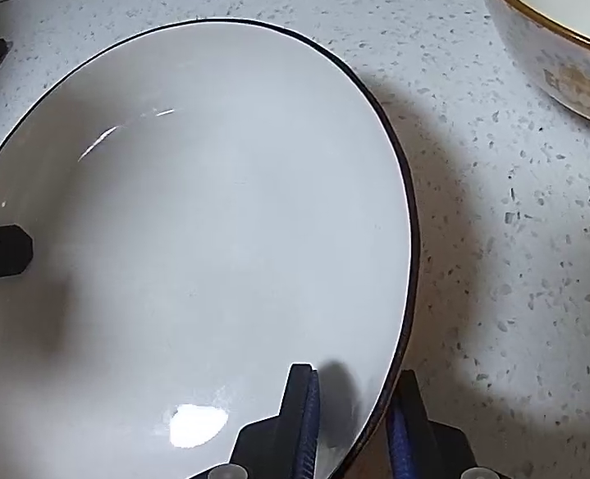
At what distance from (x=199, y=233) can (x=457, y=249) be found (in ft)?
0.287

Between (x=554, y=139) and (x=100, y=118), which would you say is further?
(x=100, y=118)

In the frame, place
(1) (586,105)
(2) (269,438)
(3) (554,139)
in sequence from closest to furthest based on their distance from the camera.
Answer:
(2) (269,438) → (1) (586,105) → (3) (554,139)

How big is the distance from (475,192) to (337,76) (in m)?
0.059

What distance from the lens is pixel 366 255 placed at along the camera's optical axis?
0.139 metres

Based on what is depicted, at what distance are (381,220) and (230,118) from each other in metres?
0.074

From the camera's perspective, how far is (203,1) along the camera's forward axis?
251 mm

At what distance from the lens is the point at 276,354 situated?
148 millimetres

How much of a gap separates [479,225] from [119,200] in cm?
13.4

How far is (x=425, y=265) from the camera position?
155mm

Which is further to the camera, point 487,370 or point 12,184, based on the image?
point 12,184

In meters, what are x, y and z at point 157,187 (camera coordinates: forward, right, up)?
(0.188, -0.052, 0.020)

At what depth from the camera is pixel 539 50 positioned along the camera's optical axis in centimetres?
12.0

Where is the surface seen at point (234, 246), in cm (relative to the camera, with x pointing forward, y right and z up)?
(16.9, -2.0, -0.2)

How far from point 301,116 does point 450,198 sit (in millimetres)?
56

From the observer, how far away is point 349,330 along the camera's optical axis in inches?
5.31

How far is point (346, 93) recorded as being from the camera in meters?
0.148

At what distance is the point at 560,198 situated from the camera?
14.9 cm

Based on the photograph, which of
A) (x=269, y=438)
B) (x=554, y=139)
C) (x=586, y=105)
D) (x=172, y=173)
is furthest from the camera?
(x=172, y=173)

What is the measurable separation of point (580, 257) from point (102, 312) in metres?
0.167

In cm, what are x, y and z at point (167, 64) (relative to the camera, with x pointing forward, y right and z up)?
(18.2, -5.0, 6.7)

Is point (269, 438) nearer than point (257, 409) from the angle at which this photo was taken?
Yes

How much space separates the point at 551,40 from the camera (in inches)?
4.31
